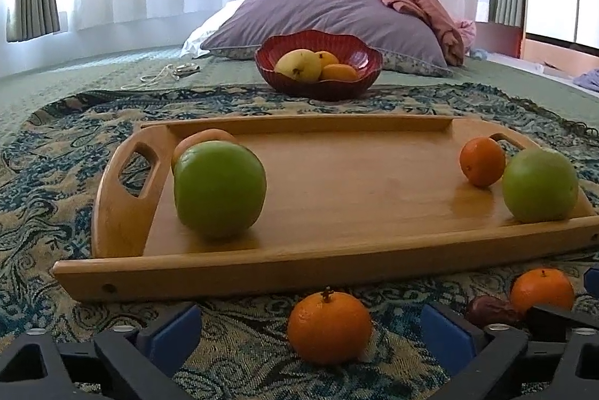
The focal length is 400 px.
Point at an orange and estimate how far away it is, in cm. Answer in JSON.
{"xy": [329, 327], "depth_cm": 15.5}
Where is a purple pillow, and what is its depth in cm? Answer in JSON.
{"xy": [327, 14], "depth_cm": 97.2}
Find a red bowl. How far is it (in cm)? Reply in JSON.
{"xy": [321, 90], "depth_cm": 58.4}
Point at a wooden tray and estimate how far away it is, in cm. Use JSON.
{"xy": [369, 246], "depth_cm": 20.1}
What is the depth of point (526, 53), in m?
1.585
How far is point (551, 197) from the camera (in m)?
0.230
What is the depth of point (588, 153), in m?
0.443
